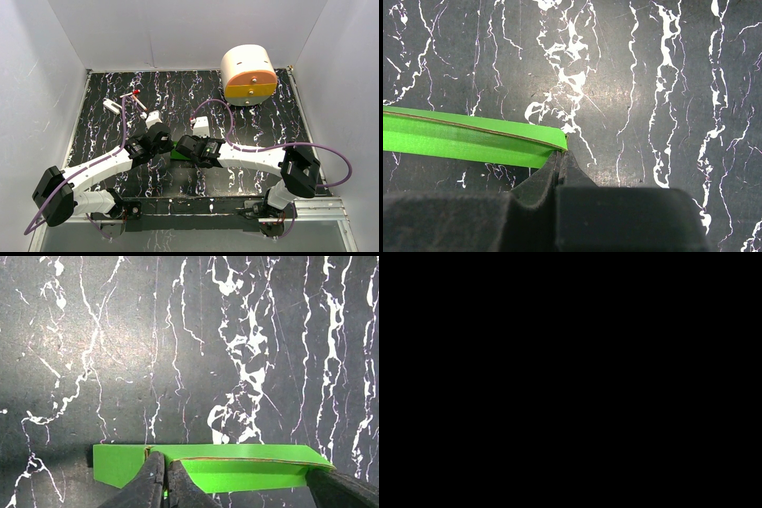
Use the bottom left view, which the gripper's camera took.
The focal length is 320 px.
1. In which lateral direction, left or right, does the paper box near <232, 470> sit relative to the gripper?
right
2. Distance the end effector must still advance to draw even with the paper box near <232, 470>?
roughly 1.3 cm
